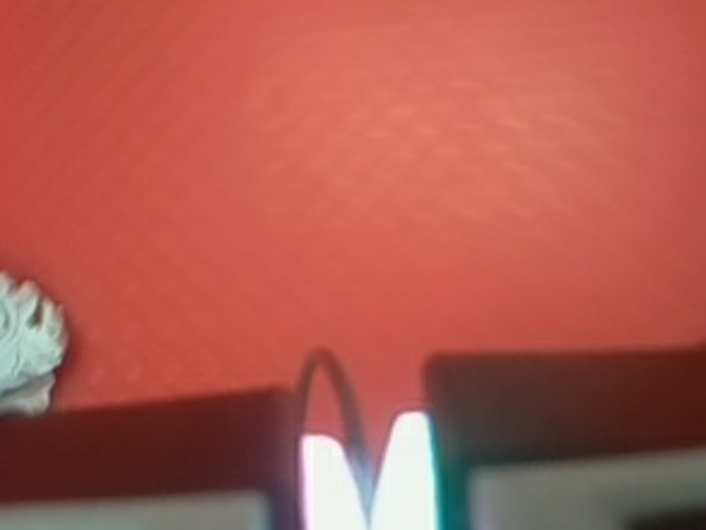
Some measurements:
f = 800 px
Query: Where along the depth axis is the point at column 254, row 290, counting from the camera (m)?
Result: around 0.216 meters
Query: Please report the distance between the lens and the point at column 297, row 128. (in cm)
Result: around 21.4 centimeters
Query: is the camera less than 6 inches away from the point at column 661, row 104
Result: no
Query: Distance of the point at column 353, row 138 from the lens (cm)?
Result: around 21.1 centimeters
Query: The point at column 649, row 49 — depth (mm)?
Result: around 196 millimeters
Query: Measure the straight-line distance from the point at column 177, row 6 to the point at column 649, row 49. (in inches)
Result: around 5.1 inches
